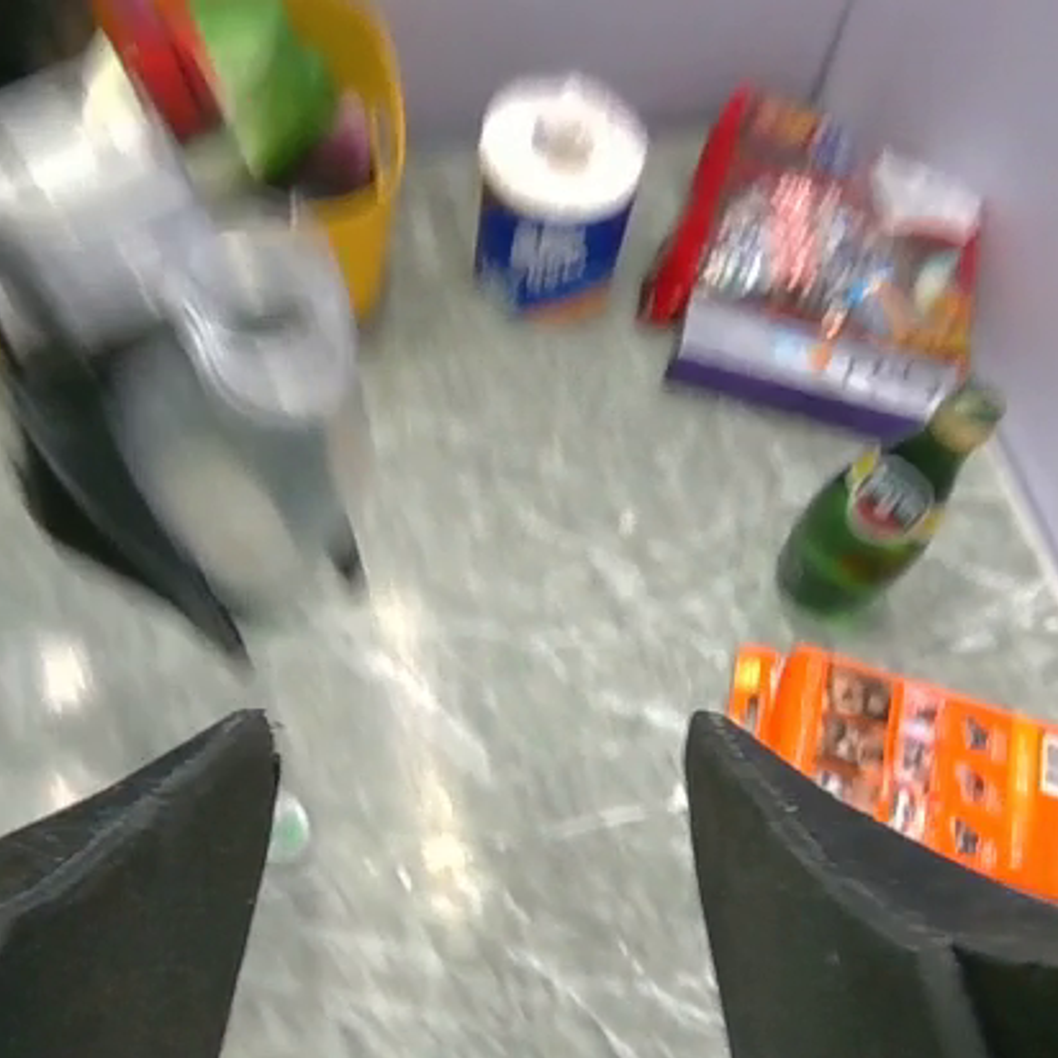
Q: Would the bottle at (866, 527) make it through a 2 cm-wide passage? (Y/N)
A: N.
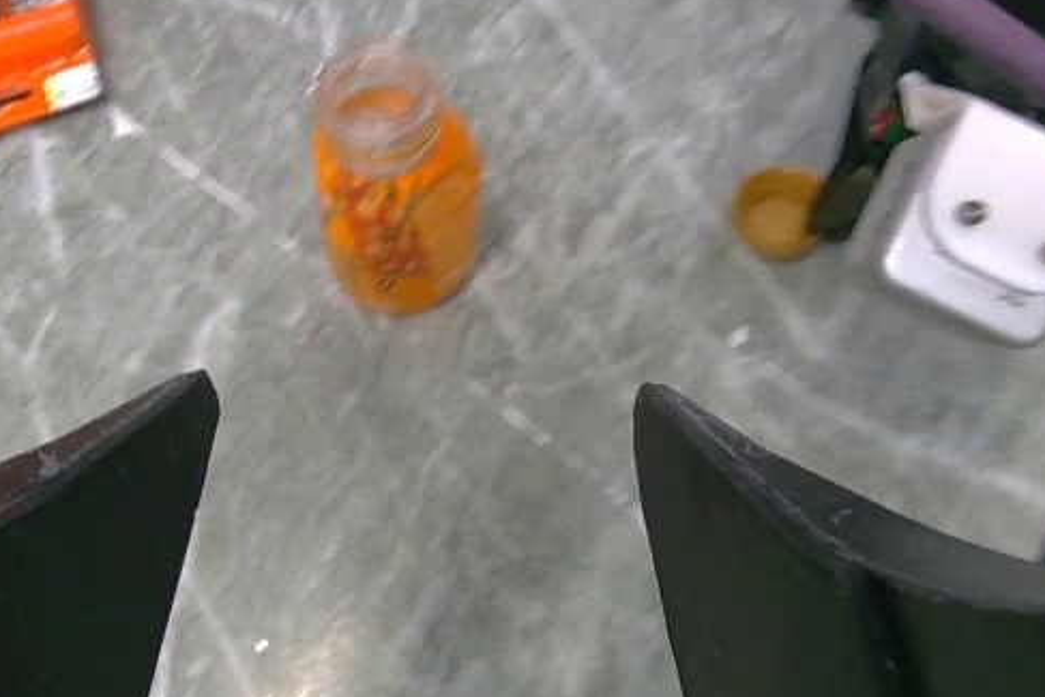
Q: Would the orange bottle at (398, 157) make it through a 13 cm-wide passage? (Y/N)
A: Y.
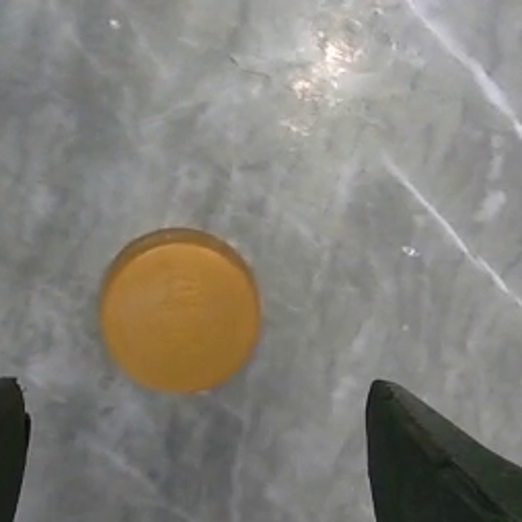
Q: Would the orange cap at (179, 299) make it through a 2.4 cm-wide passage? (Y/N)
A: N.
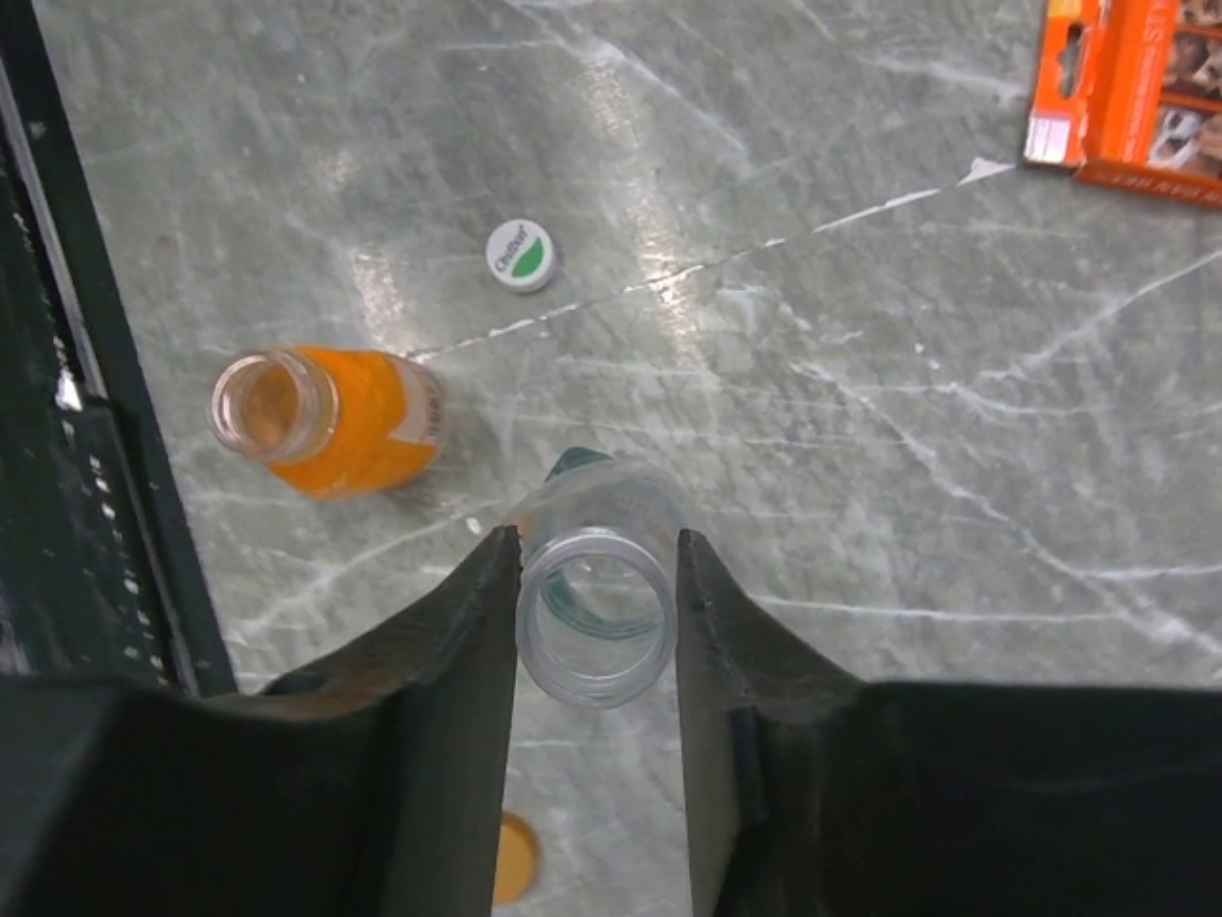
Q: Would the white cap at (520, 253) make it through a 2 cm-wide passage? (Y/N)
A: N.
